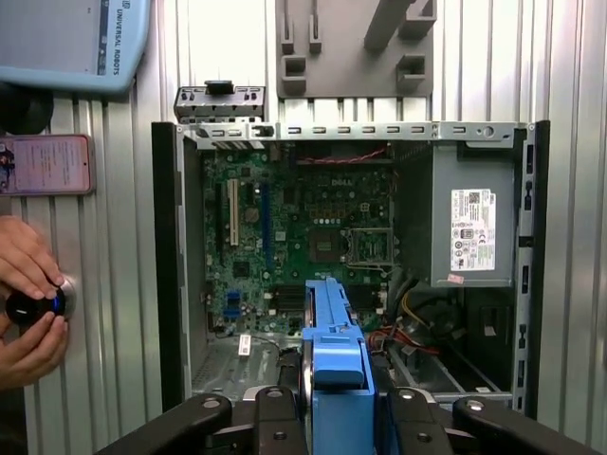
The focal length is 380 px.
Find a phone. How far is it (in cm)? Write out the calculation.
Position in the image: (51, 165)
Edge pixels: (47, 135), (47, 195)
Span in the image = 195 - 135 = 60 px
True span: about 8.0 cm
Depth = focal length * true span / span in the image = 380 * 8.0 / 60 = 50.7 cm
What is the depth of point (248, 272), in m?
0.497
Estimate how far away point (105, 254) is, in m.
0.515
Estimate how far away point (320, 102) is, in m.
0.500
